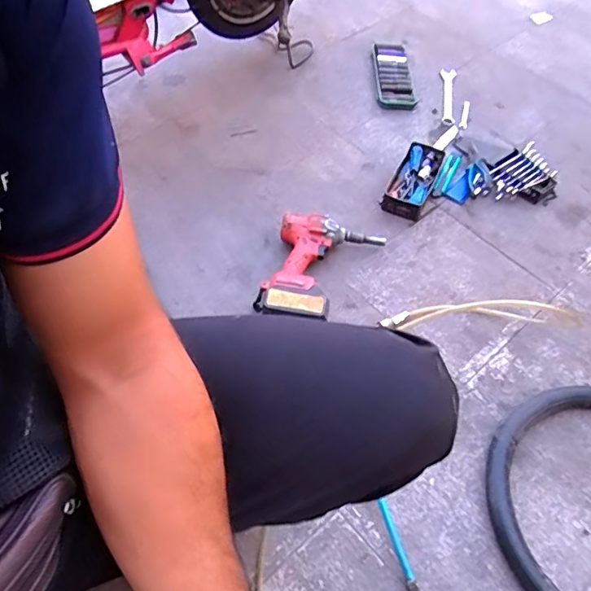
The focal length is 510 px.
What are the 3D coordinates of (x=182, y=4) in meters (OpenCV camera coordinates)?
(-0.274, -0.707, 1.235)

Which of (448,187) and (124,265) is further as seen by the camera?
(448,187)

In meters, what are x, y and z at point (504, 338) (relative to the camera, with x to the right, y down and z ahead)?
(0.384, 0.079, 0.935)

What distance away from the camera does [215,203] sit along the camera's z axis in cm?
110.7

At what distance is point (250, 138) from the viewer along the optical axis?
4.033 ft

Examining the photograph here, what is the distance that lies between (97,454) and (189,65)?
117.9 cm

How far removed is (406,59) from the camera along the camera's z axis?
1.36 m

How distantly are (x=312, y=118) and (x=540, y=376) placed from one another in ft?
2.65

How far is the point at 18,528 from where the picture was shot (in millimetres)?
331

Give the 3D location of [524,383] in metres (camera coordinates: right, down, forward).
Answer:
(0.394, 0.151, 0.875)

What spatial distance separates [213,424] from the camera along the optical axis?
1.245 feet

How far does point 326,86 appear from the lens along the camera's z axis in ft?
4.44

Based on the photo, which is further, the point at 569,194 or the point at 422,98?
the point at 422,98

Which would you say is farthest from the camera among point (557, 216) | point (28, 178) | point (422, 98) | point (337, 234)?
point (422, 98)

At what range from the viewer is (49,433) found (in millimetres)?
359

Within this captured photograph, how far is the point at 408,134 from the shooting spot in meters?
1.20

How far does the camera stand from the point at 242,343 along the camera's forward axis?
1.552ft

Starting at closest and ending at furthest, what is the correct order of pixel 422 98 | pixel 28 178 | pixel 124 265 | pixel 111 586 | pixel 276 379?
pixel 28 178 → pixel 124 265 → pixel 276 379 → pixel 111 586 → pixel 422 98

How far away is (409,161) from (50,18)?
1006mm

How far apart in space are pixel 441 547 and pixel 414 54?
50.22 inches

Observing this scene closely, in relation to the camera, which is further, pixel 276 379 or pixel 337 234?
pixel 337 234

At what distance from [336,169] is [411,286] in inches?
13.82

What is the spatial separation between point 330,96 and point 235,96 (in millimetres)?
245
